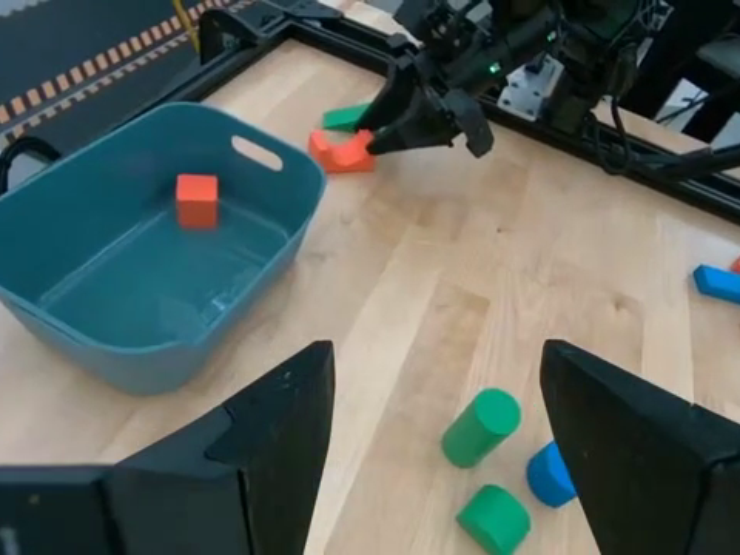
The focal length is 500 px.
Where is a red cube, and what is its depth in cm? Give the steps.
Location: (198, 199)
Edge pixels: (197, 174), (197, 228)
Size in pixels = 228 - 174 = 54 px
True size ≈ 4.3 cm
Distance = focal length × true size / size in pixels = 500 × 4.3 / 54 = 39.8 cm
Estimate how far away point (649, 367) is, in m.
0.422
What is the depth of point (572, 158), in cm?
60.4
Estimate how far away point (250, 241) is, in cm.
40.7
